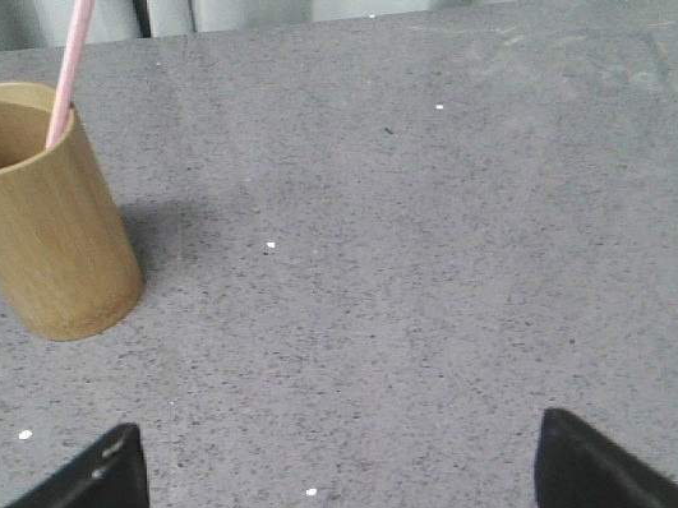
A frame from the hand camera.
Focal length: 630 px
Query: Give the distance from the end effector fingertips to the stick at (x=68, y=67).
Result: 27.0 centimeters
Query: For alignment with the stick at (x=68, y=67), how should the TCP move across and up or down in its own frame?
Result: left 13.4 centimeters / up 6.5 centimeters
